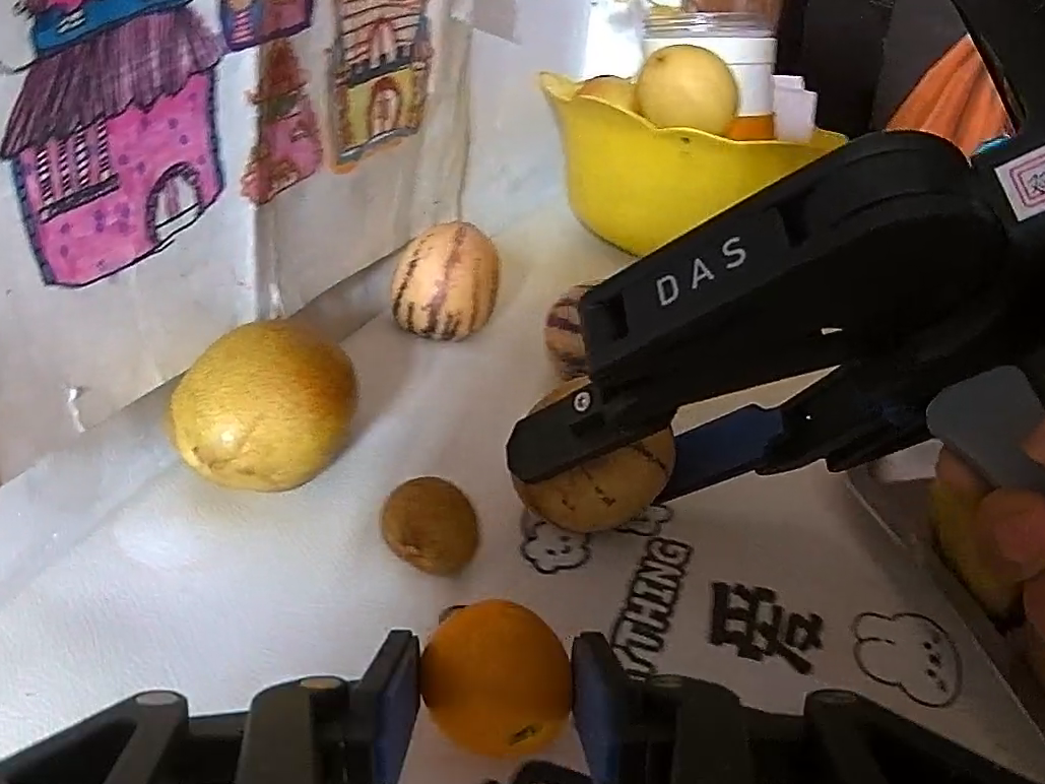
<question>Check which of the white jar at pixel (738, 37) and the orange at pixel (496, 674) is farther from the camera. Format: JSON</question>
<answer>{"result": "white jar"}</answer>
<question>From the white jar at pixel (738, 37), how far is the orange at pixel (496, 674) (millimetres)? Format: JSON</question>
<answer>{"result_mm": 385}</answer>
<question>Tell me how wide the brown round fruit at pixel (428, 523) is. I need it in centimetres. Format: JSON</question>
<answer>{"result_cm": 2.9}</answer>
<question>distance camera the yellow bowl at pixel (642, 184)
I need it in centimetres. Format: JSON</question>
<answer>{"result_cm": 39.3}</answer>
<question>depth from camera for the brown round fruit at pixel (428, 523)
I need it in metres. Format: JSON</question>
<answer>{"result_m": 0.205}</answer>
